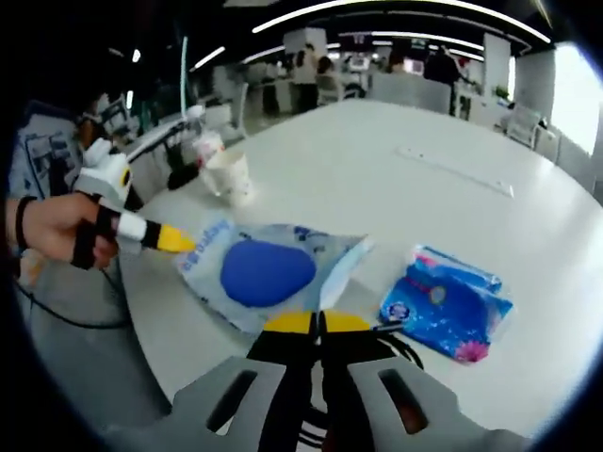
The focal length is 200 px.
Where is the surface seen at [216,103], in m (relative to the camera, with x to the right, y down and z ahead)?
(-2.230, -2.759, 3.715)

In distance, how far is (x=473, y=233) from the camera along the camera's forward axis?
216 millimetres

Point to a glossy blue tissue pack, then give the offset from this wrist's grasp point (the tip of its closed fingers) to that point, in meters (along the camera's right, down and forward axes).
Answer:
(448,303), offset (0.122, 0.026, 0.022)

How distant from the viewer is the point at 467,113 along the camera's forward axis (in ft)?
6.040

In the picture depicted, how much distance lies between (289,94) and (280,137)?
3.537 metres

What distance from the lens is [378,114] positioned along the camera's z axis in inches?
26.05

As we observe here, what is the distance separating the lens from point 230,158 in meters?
0.303

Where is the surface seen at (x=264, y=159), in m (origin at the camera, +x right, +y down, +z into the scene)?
(-0.111, -0.144, 0.448)

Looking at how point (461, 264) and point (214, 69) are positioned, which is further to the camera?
point (214, 69)

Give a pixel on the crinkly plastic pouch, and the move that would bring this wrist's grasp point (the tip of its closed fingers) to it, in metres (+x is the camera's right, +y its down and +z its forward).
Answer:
(268, 273), offset (-0.052, -0.004, 0.059)

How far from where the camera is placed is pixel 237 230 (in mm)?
246

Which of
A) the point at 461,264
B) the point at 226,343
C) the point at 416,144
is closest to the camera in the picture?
the point at 226,343

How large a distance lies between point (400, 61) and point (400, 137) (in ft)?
7.527

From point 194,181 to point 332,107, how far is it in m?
0.661

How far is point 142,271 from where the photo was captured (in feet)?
0.777

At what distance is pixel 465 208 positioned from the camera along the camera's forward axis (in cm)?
25.2

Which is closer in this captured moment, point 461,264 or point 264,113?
point 461,264

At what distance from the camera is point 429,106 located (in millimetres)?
768

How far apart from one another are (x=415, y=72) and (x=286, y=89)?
7.856 ft
